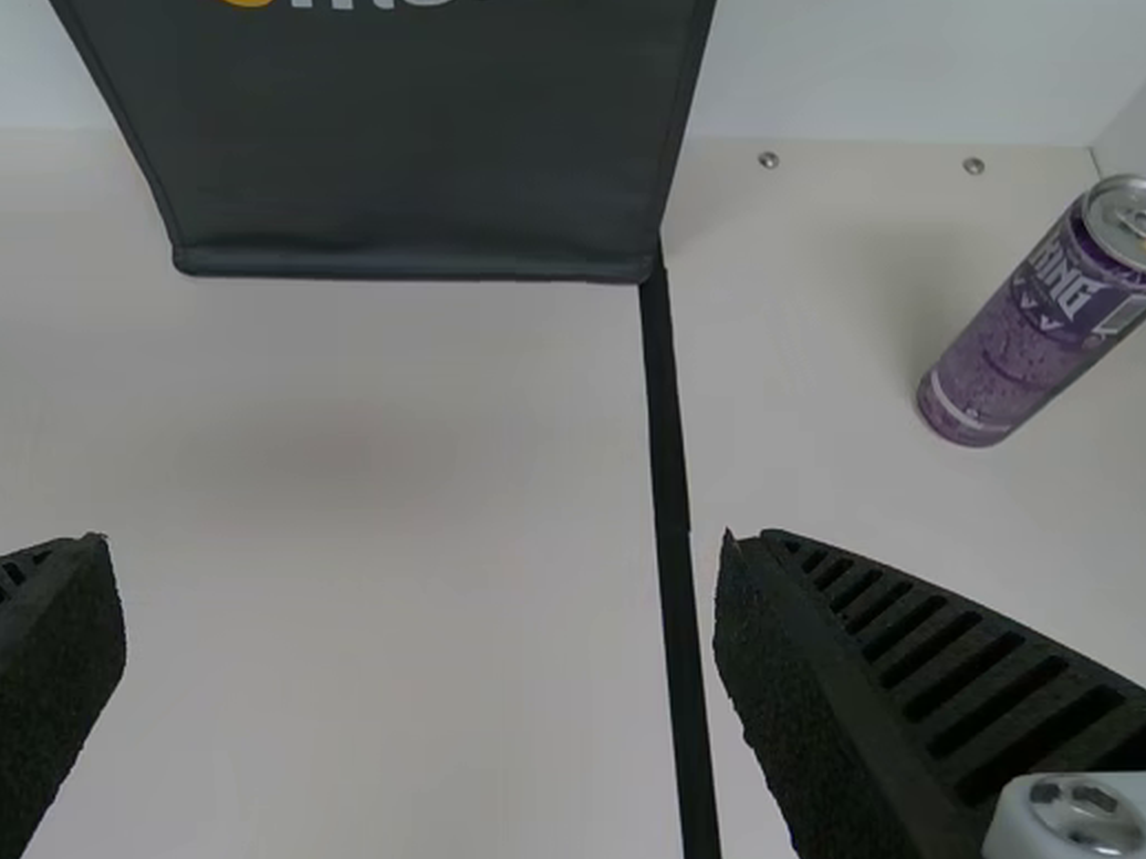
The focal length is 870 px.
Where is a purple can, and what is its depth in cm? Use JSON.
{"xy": [1056, 317], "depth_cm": 39.2}
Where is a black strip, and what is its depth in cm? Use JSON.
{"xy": [673, 525], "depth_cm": 47.1}
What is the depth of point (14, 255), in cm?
54.3
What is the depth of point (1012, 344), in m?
0.421
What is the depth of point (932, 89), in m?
0.559
